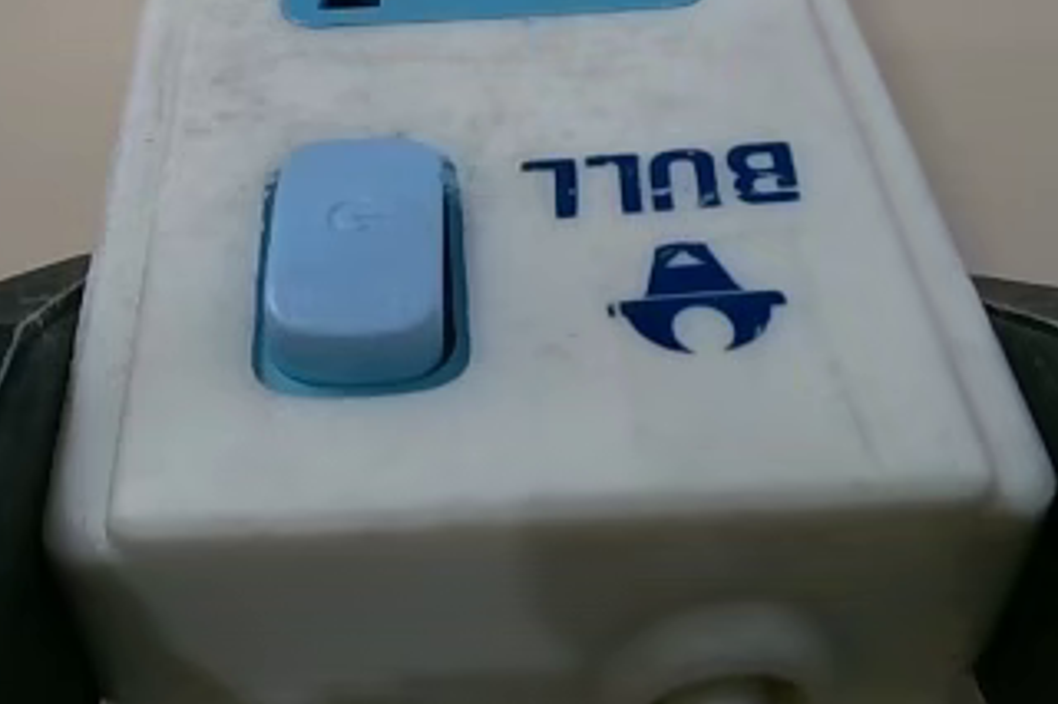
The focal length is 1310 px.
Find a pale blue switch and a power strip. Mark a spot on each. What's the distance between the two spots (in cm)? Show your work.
Pale blue switch: pixel (352, 259), depth ≈ 7.4 cm
Power strip: pixel (543, 385), depth ≈ 7.2 cm
Offset in the image plane ≈ 1.3 cm
Depth offset = 7.4 - 7.2 = 0.2 cm
Distance = √(offset in the image plane² + depth offset²) = √(1.3² + 0.2²) = 1.3 cm
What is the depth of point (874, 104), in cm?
8.6
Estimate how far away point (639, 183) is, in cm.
8.2
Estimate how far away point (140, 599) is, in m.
0.07
